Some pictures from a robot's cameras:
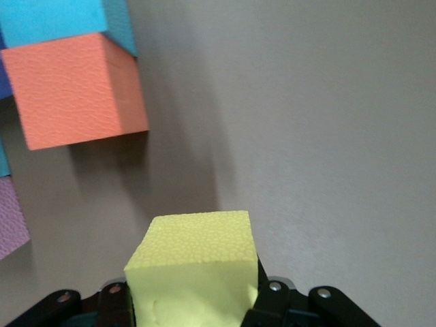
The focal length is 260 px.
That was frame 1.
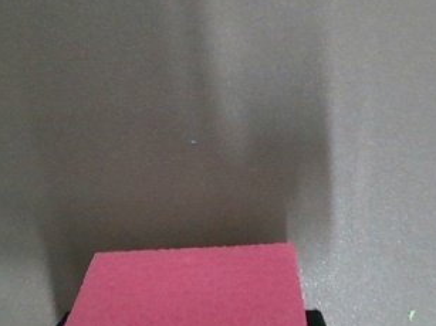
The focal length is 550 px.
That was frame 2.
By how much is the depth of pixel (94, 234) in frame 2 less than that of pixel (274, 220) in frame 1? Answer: 2.2 in
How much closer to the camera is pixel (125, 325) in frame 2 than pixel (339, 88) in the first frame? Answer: 3.3 in
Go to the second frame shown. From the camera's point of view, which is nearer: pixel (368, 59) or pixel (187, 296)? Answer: pixel (187, 296)
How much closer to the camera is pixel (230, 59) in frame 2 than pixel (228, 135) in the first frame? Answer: 2.1 in
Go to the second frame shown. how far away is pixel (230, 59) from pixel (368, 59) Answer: about 1.7 in
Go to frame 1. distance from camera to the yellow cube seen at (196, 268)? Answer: about 4.4 in
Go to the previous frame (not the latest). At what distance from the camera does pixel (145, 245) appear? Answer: about 5.2 in
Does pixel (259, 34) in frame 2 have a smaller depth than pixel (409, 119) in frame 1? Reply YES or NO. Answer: YES
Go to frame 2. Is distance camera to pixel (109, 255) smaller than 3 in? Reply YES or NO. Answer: NO
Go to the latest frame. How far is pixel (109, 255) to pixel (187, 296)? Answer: about 1.4 in
